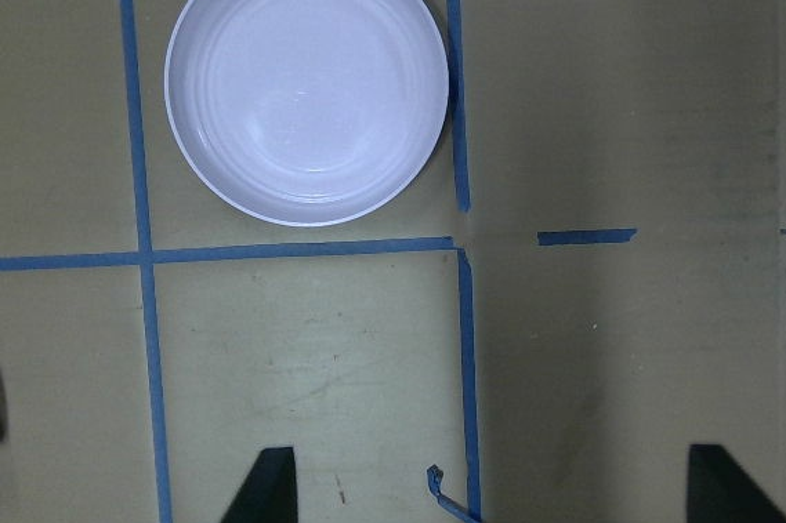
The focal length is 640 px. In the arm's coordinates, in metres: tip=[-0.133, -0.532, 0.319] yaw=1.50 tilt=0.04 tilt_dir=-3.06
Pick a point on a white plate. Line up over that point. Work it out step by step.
White plate: at (307, 82)
Going straight down, the gripper lands at: (465, 270)
Gap right in the picture ≈ -0.115 m
Gap up in the picture ≈ 0.140 m
Picture right, in the arm's axes = (cos(yaw), sin(yaw)) = (cos(1.50), sin(1.50)) = (0.071, 0.997)
Picture up, in the arm's axes = (-sin(yaw), cos(yaw)) = (-0.997, 0.071)
Move = gap right × picture right + gap up × picture up = -0.115 × (0.071, 0.997) + 0.140 × (-0.997, 0.071) = (-0.148, -0.105) m
Goal = tip + move = (-0.133, -0.532) + (-0.148, -0.105) = (-0.281, -0.637) m
Distance to move = √((-0.148)² + (-0.105)²) = 0.181 m
Lined up already (within 0.02 m)? 0.181 ≥ 0.02, so no
